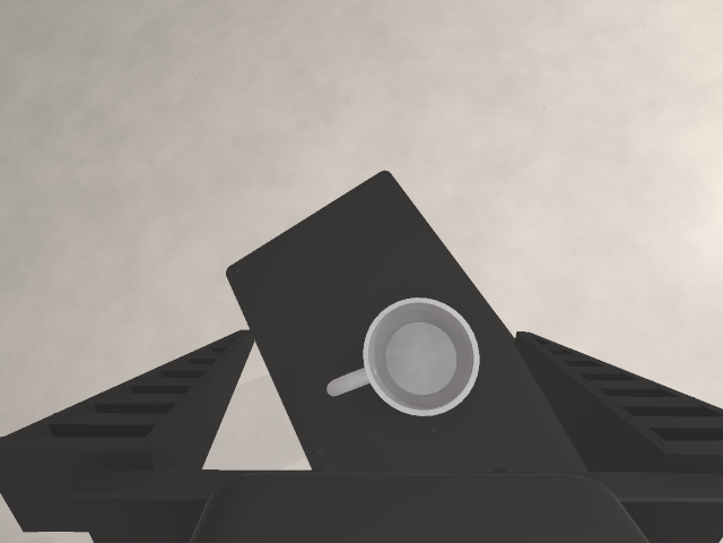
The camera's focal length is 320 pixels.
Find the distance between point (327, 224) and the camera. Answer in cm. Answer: 32.9
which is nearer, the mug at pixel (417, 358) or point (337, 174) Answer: mug at pixel (417, 358)
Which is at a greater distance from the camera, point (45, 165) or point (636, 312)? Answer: point (45, 165)
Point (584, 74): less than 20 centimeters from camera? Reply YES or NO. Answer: NO
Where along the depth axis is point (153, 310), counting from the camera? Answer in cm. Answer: 33.8
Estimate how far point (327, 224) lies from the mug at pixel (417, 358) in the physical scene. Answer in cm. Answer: 15.8
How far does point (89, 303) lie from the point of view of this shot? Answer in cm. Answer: 35.5
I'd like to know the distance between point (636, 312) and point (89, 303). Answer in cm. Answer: 53.3
